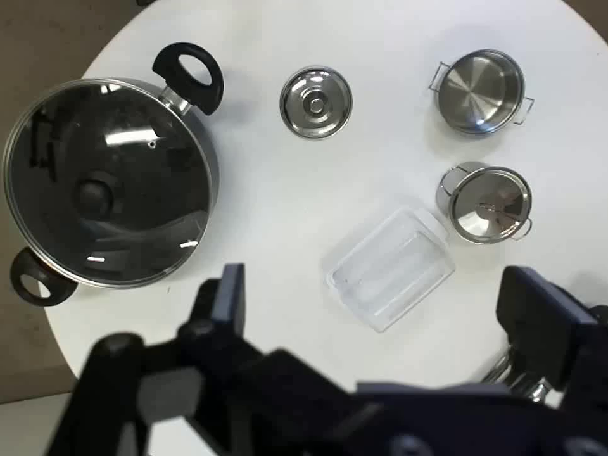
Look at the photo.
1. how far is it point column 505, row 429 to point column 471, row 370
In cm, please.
68.9
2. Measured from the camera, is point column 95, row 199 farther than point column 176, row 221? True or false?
False.
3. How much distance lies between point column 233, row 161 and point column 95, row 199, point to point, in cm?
20.3
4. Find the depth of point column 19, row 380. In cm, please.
165.4
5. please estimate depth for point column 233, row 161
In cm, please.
62.8
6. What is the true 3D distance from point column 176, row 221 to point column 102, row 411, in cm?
50.3
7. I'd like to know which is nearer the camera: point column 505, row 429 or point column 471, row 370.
point column 505, row 429
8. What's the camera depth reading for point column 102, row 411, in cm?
8.6
